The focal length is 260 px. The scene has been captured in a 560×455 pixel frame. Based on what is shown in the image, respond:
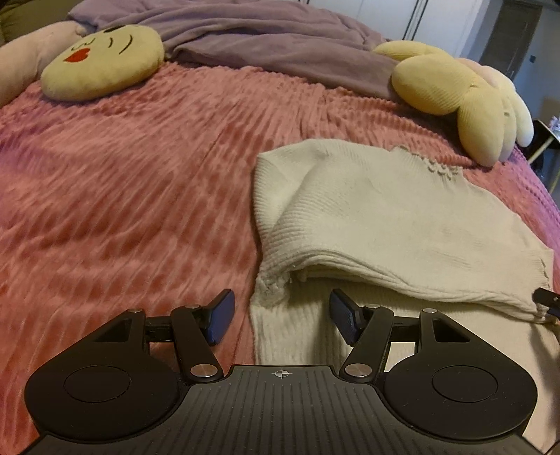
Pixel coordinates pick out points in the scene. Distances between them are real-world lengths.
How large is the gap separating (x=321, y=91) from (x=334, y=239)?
371 mm

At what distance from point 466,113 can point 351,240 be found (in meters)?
0.430

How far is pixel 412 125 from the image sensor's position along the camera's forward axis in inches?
15.69

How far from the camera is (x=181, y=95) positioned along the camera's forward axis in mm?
332

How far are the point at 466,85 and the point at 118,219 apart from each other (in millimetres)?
600

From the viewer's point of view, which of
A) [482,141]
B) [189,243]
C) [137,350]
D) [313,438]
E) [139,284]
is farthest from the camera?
[482,141]

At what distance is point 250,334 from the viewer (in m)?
0.149

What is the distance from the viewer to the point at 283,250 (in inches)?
6.04

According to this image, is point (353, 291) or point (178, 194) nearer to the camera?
point (353, 291)

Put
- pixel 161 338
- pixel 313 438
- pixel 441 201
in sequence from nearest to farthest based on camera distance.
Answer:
pixel 313 438, pixel 161 338, pixel 441 201

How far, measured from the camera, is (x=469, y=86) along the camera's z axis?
1.189 ft

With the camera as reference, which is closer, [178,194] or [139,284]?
[139,284]

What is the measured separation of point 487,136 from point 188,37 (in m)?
0.650

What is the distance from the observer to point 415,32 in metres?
1.302

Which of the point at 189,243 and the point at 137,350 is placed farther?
the point at 189,243

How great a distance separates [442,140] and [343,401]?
51.0 centimetres

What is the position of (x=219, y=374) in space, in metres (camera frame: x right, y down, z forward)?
(-0.016, 0.038, 0.060)

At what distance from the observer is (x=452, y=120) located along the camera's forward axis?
411mm

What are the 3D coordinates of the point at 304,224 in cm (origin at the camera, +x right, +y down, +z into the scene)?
(1.5, -0.4, 16.4)

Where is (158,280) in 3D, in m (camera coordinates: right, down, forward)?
(-0.082, 0.033, 0.160)

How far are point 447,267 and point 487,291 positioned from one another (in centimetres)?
4.9

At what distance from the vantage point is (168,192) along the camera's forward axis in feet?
0.676

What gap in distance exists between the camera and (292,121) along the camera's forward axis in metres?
0.328
